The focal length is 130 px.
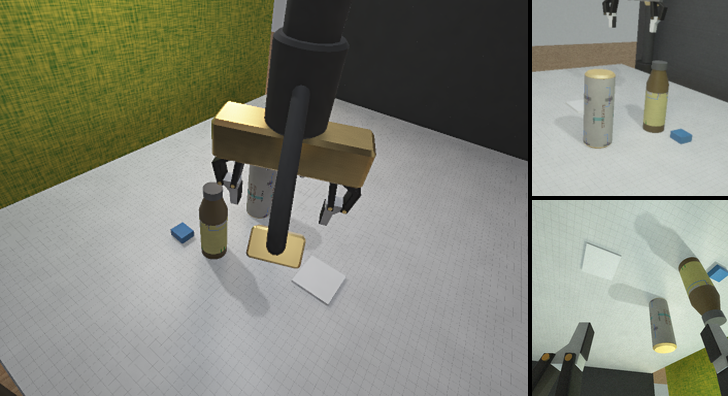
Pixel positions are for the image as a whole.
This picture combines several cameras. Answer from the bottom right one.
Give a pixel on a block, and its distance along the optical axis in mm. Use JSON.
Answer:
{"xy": [718, 273], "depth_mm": 278}

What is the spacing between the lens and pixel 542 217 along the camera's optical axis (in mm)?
224

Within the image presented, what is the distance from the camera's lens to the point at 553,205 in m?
0.210

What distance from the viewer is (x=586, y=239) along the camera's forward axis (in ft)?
0.817

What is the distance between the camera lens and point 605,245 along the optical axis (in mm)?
256

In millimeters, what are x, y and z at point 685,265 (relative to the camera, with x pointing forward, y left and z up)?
(261, -112, 65)

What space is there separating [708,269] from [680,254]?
80 mm

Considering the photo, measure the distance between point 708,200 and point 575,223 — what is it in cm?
21.5

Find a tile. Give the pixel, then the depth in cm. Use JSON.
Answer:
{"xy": [600, 261], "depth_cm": 27.7}

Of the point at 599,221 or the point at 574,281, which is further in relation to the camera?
the point at 574,281

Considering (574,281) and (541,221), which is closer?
(541,221)

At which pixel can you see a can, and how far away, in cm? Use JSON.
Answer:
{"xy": [661, 326], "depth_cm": 29.9}

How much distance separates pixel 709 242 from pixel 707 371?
74.8cm

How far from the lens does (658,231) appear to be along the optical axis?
0.233 m

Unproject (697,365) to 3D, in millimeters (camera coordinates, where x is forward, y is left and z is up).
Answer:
(790, -408, -411)

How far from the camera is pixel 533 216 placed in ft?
0.734

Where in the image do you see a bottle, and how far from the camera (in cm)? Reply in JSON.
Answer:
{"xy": [701, 291], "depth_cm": 20.7}

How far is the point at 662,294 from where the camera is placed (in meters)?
0.354

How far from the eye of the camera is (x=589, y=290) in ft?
1.143

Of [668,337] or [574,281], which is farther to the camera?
[574,281]

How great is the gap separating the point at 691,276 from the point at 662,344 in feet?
0.485
